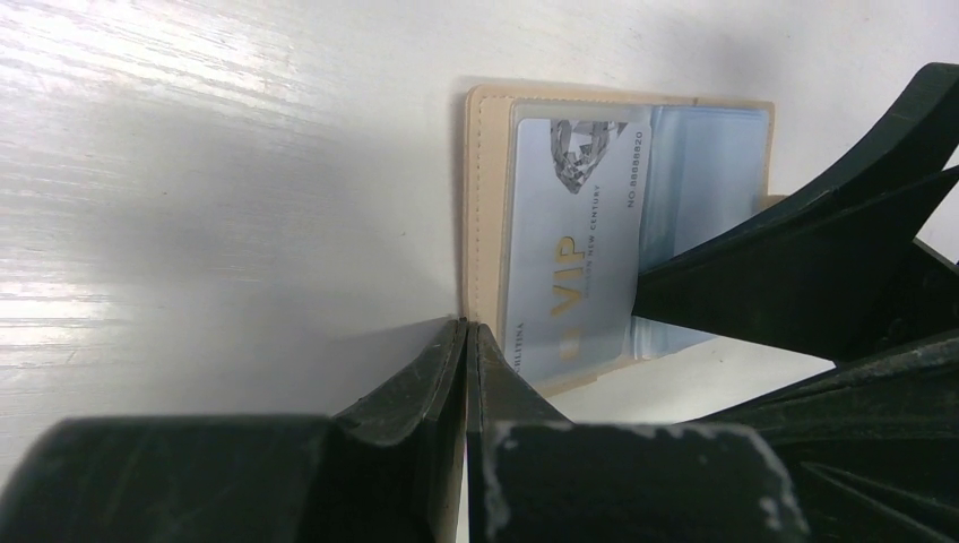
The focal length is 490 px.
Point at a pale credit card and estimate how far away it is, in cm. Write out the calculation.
Pixel: (580, 157)
Opposite edges: (566, 374), (584, 120)
Apparent size = √((584 − 566)² + (374 − 120)²) = 255 px
Physical size ≈ 8.9 cm
Depth = focal length × physical size / apparent size = 490 × 8.9 / 255 = 17.1 cm
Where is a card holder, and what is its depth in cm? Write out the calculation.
Pixel: (703, 147)
Opposite edges: (601, 373), (621, 92)
Apparent size = √((621 − 601)² + (373 − 92)²) = 282 px
Physical size ≈ 10.4 cm
Depth = focal length × physical size / apparent size = 490 × 10.4 / 282 = 18.1 cm
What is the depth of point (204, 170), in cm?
11.0
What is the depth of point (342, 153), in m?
0.12
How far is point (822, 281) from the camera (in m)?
0.17
